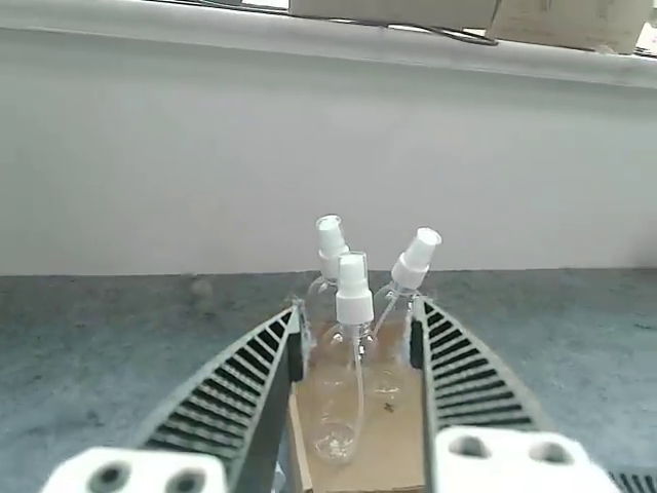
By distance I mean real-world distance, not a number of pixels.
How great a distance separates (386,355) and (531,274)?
0.932 feet

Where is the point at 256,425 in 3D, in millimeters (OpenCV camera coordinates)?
(-14, 34, 89)

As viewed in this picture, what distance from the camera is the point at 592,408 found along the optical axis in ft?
1.266

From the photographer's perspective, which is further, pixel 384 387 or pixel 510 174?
pixel 510 174

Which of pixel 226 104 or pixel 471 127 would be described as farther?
pixel 471 127

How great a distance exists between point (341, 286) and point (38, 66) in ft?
1.073

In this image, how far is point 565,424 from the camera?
14.42 inches

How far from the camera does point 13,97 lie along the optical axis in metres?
0.399

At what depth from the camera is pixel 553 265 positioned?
611 millimetres

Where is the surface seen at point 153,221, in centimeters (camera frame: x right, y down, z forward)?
(-17.9, -2.6, 47.6)

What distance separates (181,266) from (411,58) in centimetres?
31.3

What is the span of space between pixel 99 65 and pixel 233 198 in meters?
0.166

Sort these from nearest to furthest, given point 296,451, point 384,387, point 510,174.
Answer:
point 296,451 → point 384,387 → point 510,174

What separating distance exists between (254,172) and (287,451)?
27.2cm

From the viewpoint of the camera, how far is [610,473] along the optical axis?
1.068 ft

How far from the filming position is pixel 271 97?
1.447 ft

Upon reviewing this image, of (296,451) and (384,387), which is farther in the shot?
(384,387)

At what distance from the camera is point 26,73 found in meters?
0.391

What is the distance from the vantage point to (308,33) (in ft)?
1.254

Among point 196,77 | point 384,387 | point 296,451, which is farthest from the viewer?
point 196,77

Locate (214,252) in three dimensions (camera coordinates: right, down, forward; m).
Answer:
(-0.125, 0.006, 0.504)

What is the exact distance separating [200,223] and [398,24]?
27.0 centimetres

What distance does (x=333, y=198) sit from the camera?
504 millimetres
